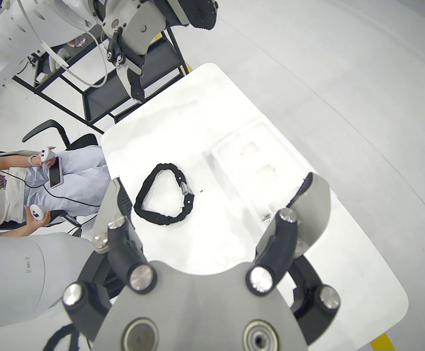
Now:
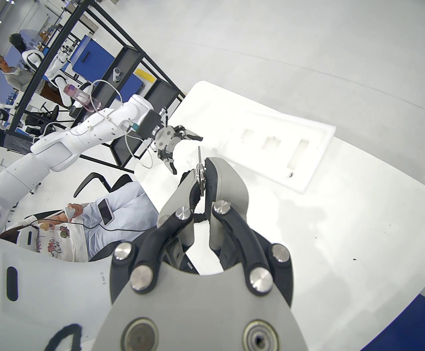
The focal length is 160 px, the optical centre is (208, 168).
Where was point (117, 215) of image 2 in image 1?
[67, 180]
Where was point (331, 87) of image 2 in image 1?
[330, 121]
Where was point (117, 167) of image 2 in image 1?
[84, 121]
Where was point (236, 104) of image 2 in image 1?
[241, 108]
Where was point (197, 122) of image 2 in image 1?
[192, 111]
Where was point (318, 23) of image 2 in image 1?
[343, 53]
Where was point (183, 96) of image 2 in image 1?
[186, 71]
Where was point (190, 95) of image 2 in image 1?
[195, 74]
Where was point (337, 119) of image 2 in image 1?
[324, 154]
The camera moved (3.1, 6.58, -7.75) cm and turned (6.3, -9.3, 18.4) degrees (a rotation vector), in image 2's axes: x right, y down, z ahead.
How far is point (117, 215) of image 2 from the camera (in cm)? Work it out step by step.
Match in image 1: (67, 180)
Lens distortion: too large to triangulate
Depth by eye ≈ 87.3 cm
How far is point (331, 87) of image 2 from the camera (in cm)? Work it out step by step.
Match in image 1: (330, 121)
Lens distortion: too large to triangulate
Depth by eye ≈ 105.1 cm
